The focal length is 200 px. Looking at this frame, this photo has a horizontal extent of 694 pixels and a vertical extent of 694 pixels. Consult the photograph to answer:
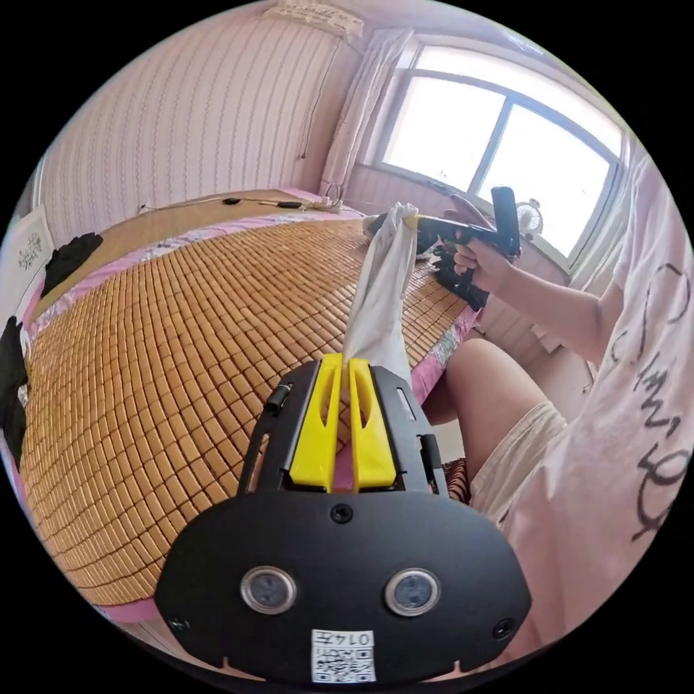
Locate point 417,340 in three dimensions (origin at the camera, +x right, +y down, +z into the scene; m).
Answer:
(0.177, -0.038, 0.506)

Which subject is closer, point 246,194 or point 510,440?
point 510,440

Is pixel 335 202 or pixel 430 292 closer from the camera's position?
pixel 430 292

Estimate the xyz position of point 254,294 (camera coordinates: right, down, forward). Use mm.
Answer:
(-245, -156, 480)

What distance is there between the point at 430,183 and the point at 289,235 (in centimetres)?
150.5

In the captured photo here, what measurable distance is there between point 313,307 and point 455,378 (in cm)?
39.4

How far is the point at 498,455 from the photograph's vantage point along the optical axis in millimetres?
252

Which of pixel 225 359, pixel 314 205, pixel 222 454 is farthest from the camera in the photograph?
pixel 314 205

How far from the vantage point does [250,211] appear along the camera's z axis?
0.927 metres

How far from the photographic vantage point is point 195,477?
207 mm

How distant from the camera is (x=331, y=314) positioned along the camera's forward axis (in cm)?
48.3

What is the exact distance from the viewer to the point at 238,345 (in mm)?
368

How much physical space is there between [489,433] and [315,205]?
150.9 centimetres

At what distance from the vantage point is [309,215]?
1.033 meters

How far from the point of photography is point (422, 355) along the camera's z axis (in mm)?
475

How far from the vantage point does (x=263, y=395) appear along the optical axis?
319mm

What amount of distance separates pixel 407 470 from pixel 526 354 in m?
2.146

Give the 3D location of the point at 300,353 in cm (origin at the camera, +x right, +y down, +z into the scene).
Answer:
(-9.5, -0.3, 39.2)

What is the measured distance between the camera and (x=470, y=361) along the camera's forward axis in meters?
0.442

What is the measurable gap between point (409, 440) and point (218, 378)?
0.348 m

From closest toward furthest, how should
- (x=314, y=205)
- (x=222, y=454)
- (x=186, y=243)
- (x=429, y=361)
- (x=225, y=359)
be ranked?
(x=222, y=454) → (x=225, y=359) → (x=429, y=361) → (x=186, y=243) → (x=314, y=205)

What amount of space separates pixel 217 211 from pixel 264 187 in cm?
100.1

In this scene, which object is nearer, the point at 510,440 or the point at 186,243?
the point at 510,440
